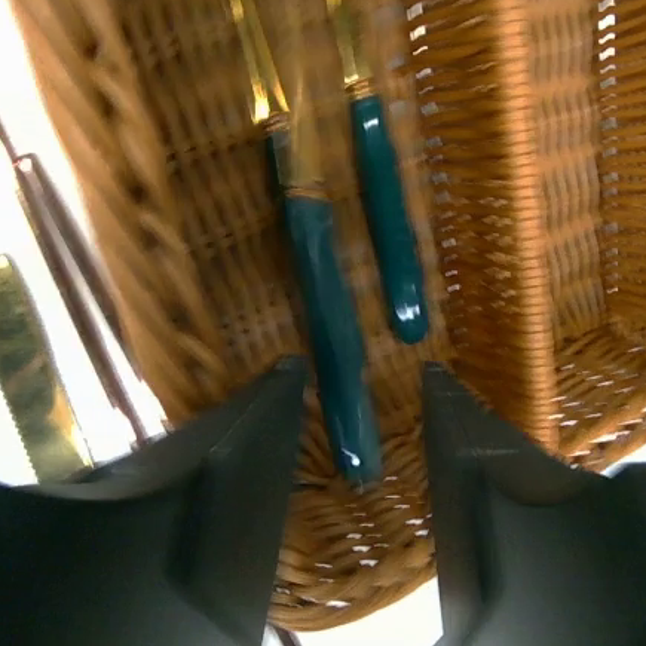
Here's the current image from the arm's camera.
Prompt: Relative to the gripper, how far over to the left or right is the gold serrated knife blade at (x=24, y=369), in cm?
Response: 9.1 cm to the left or so.

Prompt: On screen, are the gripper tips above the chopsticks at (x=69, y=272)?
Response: No.

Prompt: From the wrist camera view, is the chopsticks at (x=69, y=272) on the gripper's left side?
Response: yes

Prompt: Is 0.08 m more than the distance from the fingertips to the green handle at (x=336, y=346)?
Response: yes

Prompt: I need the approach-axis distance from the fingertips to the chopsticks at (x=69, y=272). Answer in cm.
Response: That'd be 2.4 cm.

